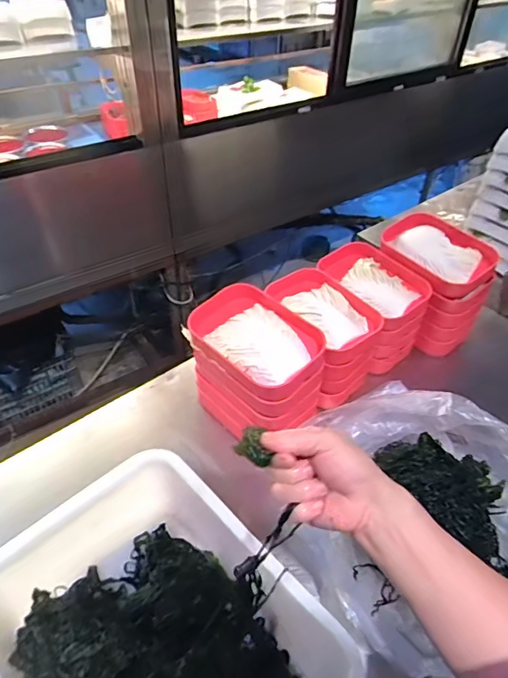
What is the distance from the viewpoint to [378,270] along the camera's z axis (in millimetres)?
805

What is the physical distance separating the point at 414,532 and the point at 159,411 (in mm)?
473

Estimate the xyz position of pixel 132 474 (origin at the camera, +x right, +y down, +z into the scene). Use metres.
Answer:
(-0.149, 0.165, 0.564)

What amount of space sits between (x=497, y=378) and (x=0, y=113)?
182.0cm

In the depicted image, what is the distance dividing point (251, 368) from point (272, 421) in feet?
0.263

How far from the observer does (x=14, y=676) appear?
0.439 m

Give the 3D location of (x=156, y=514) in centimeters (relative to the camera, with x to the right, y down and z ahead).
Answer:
(-12.7, 22.7, 59.7)

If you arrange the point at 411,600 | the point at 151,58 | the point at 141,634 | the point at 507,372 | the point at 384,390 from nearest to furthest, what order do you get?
1. the point at 411,600
2. the point at 141,634
3. the point at 384,390
4. the point at 507,372
5. the point at 151,58

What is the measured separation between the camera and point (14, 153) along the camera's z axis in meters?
1.352

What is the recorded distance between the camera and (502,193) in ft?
3.112

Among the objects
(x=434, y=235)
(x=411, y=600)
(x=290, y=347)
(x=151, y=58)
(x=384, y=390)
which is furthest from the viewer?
(x=151, y=58)

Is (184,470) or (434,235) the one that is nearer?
(184,470)

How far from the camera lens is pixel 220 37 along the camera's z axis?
142.2cm

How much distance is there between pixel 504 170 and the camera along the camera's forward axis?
0.923m

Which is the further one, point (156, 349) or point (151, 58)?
point (156, 349)

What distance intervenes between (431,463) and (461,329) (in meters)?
0.367

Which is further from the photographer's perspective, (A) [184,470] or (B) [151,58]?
(B) [151,58]

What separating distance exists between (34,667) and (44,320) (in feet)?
3.846

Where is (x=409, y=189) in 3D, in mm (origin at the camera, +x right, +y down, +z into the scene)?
(825, -792, 2451)

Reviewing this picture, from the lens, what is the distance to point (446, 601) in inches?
14.21

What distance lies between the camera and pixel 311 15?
1.464 meters

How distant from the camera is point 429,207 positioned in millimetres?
1225

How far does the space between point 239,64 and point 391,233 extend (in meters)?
1.675
